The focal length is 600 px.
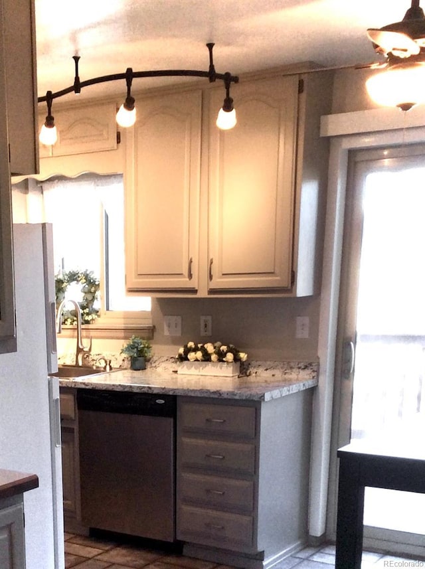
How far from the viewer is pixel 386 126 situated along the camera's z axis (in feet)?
10.2

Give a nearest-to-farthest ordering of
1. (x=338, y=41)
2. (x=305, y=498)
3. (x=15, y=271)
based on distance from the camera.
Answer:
(x=15, y=271), (x=338, y=41), (x=305, y=498)

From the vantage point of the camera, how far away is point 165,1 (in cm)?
239

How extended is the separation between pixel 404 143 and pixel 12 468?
2.42 m

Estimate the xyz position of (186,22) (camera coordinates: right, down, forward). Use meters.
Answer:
(-0.11, -1.13, 2.60)

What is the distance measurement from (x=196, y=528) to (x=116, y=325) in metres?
1.43

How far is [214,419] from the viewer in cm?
301

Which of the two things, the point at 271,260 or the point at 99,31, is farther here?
the point at 271,260

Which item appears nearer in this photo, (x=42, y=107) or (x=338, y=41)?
(x=338, y=41)

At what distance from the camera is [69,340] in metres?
4.11

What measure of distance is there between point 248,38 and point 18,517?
86.7 inches

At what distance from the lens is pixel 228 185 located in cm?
330

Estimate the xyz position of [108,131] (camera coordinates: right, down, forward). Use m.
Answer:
(-0.64, -0.94, 3.72)

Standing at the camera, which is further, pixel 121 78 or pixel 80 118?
pixel 80 118

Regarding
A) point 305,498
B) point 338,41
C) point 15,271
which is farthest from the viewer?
point 305,498

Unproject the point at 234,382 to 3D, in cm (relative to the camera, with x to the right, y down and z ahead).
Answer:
(12, 52, 323)

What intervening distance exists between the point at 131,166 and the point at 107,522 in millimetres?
2019

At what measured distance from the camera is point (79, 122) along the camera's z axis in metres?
3.82

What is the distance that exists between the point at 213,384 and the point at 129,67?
1731 millimetres

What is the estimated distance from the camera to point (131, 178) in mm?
3564

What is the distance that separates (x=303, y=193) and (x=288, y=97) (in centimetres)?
51

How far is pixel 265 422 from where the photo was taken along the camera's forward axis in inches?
116

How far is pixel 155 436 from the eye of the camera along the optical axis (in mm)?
3143
